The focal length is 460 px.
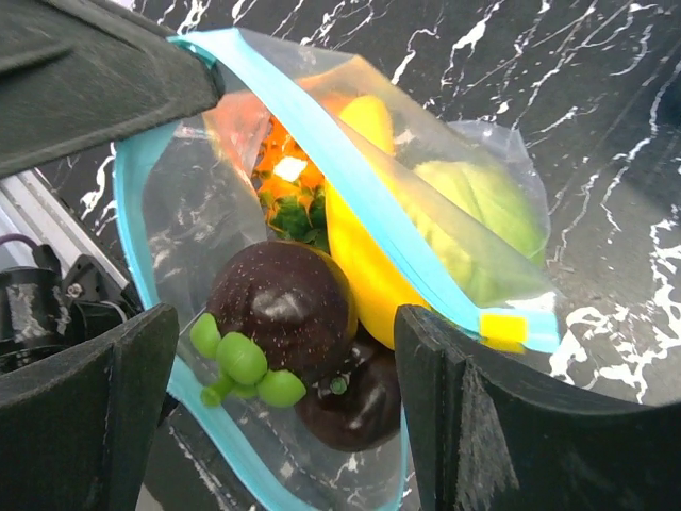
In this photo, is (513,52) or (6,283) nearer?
(6,283)

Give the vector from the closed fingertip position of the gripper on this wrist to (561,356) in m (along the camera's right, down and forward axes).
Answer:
(0.162, 0.047, 0.162)

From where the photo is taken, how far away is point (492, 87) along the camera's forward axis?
1.179ft

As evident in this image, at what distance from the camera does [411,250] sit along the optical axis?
0.136m

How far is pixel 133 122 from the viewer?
115 millimetres

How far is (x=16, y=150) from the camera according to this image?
114 mm

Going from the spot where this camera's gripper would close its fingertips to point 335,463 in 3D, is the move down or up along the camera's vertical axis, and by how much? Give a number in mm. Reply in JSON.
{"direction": "down", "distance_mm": 140}

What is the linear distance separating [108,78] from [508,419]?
115mm

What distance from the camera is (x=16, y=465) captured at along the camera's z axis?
0.062m

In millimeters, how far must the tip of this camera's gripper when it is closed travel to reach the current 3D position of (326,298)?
31

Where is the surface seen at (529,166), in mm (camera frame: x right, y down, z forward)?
(134, -63, 339)

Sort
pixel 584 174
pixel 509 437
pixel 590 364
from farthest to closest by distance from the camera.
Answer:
pixel 584 174 → pixel 590 364 → pixel 509 437

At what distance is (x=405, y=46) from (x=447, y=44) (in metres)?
0.034

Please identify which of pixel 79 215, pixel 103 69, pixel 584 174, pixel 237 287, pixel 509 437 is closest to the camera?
pixel 509 437

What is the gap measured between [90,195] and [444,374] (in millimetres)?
507

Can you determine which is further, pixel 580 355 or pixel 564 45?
pixel 564 45

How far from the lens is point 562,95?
341 millimetres

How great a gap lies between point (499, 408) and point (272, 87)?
9.1 cm

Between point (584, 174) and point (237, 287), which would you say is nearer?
point (237, 287)

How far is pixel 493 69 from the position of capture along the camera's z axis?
361 mm

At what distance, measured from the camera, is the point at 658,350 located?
0.963ft

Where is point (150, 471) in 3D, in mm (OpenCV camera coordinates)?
(-173, 196, 404)

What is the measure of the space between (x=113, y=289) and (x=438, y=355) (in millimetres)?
433

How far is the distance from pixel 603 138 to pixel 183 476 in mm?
423

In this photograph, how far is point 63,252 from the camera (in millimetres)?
496

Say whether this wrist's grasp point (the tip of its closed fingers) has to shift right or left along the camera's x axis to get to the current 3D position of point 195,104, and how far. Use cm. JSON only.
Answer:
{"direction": "left", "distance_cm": 1.9}

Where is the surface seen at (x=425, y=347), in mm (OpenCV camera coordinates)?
(20, 22, 113)
